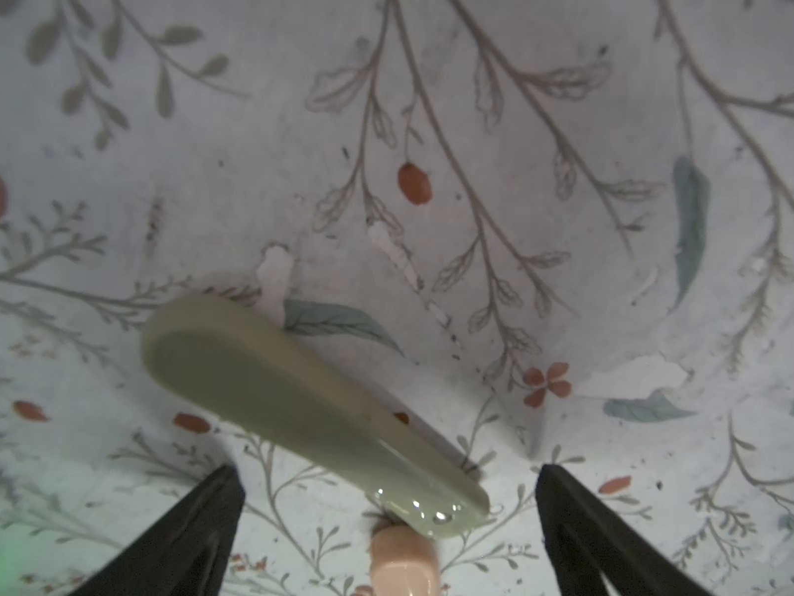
Query: Give the distance from the end effector fingertips to the olive knife @ (303, 403). Answer in a sentence.
Result: That's about 0.040 metres.
Query: How much should the hand move up or down, in its own frame, to line up with the peach-pink knife @ (405, 562)? Answer in a sentence.
Result: Nudge it 0.026 metres down.
Query: How far apart sideways are the gripper tips and the peach-pink knife @ (405, 562), and in what direction? Tell me briefly.
Result: Around 0.003 metres right.
Query: How far off is the peach-pink knife @ (405, 562) from whoever took this picture? Tell me briefly.
Result: Somewhere near 0.102 metres.
